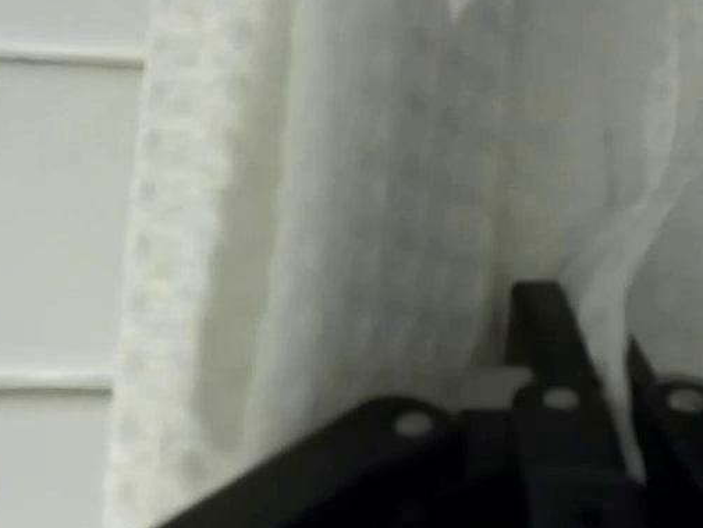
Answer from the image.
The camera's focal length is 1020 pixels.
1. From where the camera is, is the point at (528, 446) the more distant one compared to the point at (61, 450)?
no
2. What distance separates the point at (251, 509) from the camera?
0.103 m
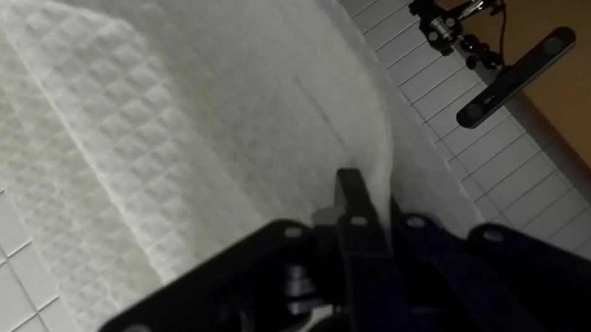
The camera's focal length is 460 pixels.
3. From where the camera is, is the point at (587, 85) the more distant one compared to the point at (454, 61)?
no
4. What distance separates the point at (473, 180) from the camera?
1.541 m
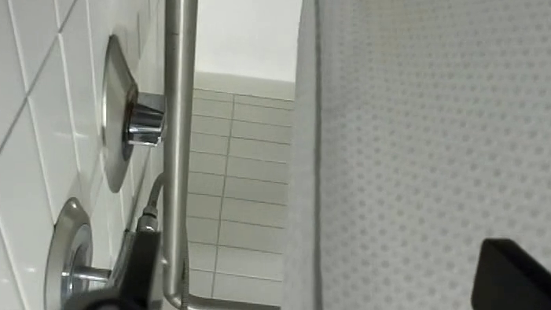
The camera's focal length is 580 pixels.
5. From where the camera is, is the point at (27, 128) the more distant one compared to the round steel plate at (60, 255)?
no
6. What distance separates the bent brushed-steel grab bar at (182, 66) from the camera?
0.726 m
